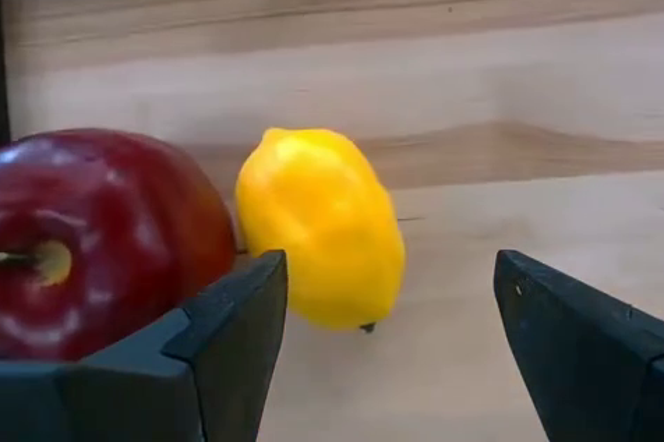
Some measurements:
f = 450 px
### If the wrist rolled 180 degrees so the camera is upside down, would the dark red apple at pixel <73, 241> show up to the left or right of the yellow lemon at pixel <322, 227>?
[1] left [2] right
2

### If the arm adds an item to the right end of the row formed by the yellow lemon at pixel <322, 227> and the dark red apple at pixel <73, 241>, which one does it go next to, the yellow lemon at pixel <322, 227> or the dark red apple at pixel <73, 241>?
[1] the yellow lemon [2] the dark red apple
1

